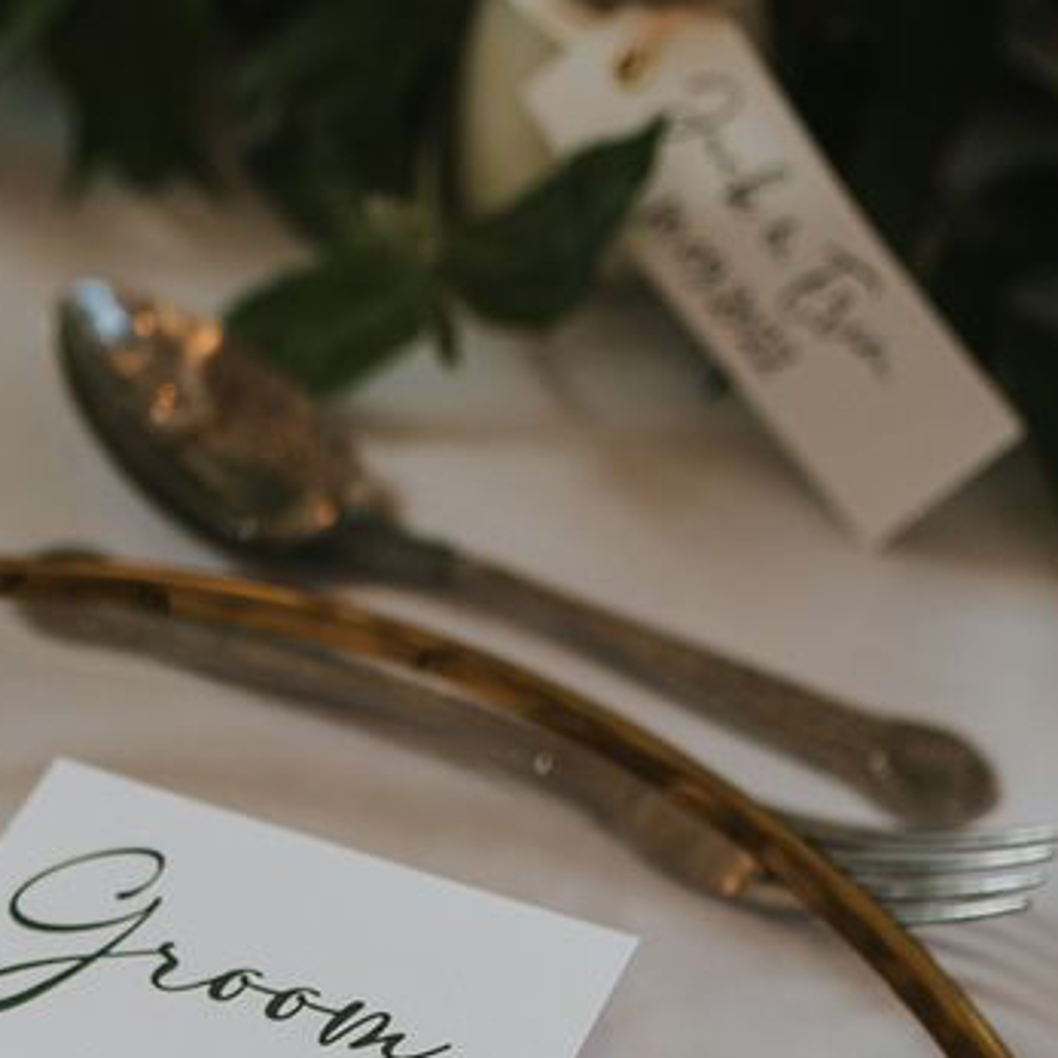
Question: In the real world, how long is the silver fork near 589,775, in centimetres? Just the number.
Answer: 16.0

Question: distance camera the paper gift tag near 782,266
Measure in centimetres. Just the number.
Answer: 64.9

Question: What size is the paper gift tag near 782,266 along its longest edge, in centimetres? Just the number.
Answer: 9.9

